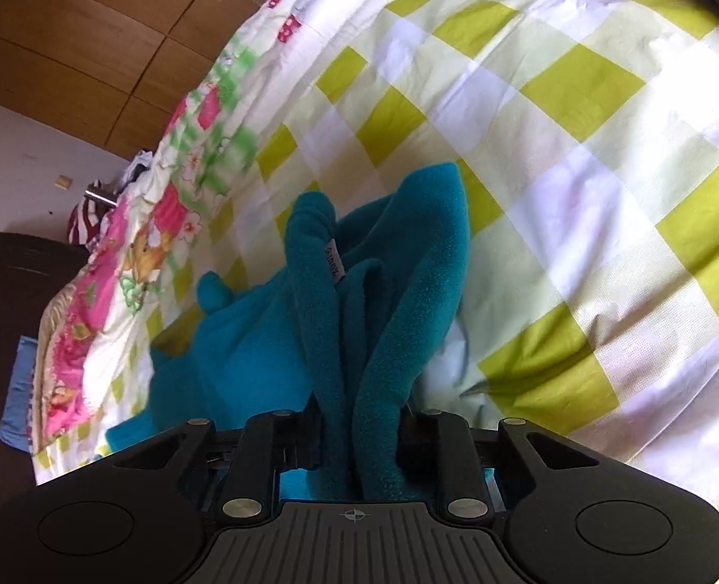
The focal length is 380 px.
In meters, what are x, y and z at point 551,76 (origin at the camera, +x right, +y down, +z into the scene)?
(0.110, -0.124, 0.176)

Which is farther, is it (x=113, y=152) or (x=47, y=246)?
(x=113, y=152)

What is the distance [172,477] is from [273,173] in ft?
1.193

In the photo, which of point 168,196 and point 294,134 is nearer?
point 294,134

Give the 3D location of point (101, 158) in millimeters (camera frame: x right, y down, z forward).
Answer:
(-1593, -841, 1895)

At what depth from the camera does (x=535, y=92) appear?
7.20 inches

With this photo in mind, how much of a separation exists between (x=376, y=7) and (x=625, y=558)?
0.442 meters

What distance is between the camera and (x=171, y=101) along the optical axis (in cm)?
185.7

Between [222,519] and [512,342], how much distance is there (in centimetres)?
14.8

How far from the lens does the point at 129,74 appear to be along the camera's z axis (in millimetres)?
1625

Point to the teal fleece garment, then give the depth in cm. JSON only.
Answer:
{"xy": [356, 308], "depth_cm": 14.4}

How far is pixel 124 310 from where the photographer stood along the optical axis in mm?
661

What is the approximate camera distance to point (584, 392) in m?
0.134

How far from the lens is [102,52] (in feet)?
4.779

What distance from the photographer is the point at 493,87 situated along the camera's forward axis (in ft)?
0.680

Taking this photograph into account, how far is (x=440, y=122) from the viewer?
23.9 centimetres

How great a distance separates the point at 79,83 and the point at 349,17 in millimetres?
2175

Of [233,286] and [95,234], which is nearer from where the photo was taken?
[233,286]
